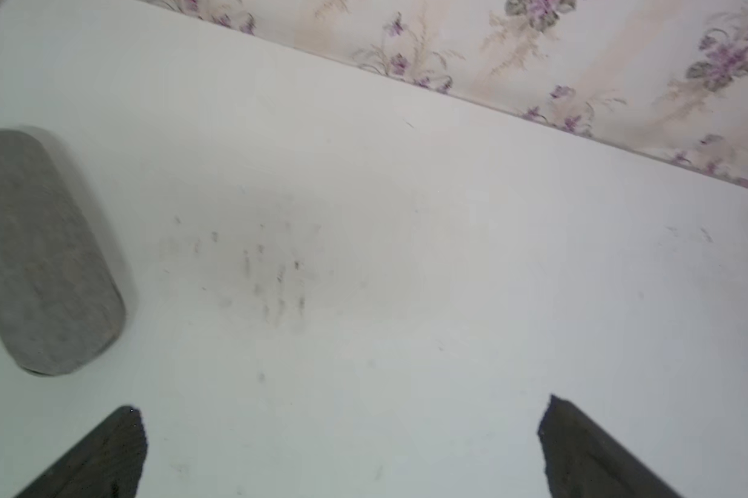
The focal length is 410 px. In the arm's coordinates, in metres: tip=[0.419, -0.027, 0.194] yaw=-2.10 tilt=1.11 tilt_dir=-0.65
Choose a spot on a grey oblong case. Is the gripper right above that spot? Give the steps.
Grey oblong case: pixel (26, 250)
Spot straight below the gripper: (272, 474)
Error right in the image ≈ -0.163 m
Error up in the image ≈ 0.105 m
Image right, in the arm's axes = (cos(yaw), sin(yaw)) = (cos(-2.10), sin(-2.10)) = (-0.505, -0.863)
Image up, in the arm's axes = (-sin(yaw), cos(yaw)) = (0.863, -0.505)
Move = error right × image right + error up × image up = -0.163 × (-0.505, -0.863) + 0.105 × (0.863, -0.505) = (0.173, 0.088) m
New position = tip + move = (0.419, -0.027) + (0.173, 0.088) = (0.592, 0.061) m
Length of the move = √(0.173² + 0.088²) = 0.194 m
Lined up (within 0.02 m)? 0.194 ≥ 0.02, so no
